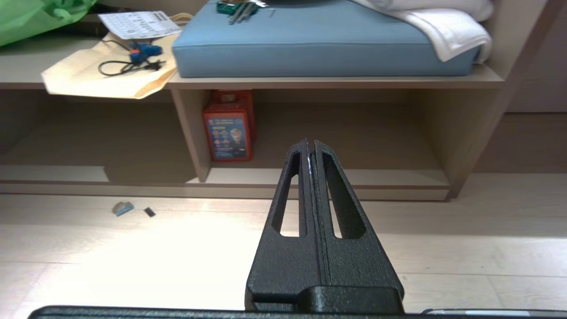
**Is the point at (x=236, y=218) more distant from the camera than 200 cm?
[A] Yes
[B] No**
B

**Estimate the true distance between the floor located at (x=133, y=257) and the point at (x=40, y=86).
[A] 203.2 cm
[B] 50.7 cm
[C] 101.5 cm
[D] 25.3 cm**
B

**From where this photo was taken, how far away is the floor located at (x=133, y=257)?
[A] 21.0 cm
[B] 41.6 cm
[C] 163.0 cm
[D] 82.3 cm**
D

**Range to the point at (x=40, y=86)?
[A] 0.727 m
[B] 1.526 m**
A

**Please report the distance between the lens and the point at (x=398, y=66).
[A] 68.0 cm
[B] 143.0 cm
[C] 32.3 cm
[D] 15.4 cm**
A

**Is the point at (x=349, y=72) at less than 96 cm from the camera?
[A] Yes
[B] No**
A

